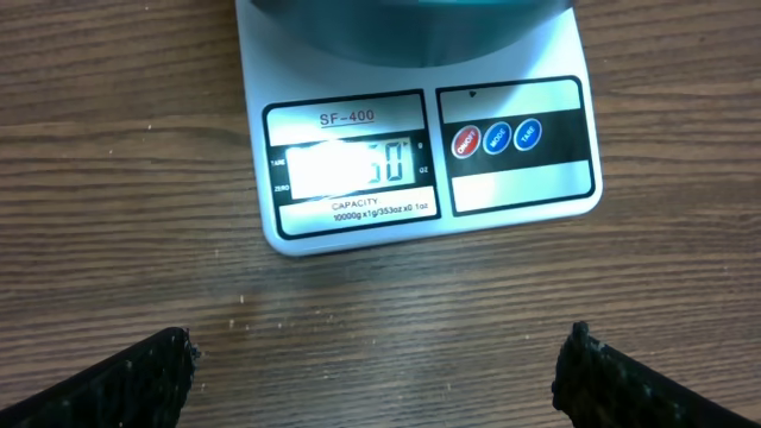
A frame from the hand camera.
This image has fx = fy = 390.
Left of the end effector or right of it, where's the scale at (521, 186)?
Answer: right
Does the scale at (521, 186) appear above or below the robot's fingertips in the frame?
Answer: above
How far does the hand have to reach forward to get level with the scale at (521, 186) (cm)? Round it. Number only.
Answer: 9
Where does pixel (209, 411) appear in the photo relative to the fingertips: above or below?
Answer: below
